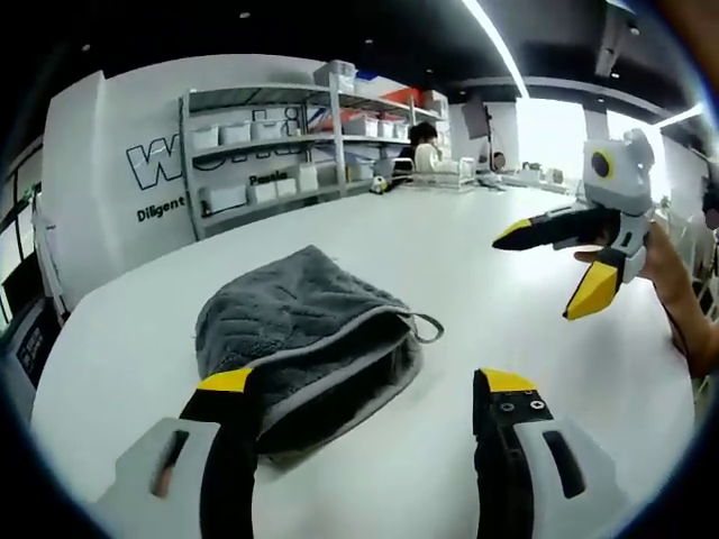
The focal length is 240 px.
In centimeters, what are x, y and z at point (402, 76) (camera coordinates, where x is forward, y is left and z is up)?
(326.3, -70.0, 349.9)

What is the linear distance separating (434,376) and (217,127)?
227.7cm

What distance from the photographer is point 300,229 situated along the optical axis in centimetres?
63.8

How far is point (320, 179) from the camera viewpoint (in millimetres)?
2579

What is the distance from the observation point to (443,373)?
0.174m

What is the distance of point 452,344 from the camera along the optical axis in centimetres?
20.4

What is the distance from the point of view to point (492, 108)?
3936mm

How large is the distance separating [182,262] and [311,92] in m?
2.415

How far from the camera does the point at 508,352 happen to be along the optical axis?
0.180 metres

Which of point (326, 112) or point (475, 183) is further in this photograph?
point (326, 112)

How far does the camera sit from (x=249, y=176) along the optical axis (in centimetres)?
224.7

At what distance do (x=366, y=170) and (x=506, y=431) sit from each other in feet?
10.540

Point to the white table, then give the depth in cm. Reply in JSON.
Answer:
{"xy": [506, 292], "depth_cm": 26.8}

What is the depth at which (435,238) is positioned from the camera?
1.560 feet

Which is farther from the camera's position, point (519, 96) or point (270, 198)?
point (519, 96)

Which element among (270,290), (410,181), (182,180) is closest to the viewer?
(270,290)

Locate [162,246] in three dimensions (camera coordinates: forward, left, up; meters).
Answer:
(1.674, 1.946, 0.215)

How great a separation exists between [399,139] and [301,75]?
1.660 m
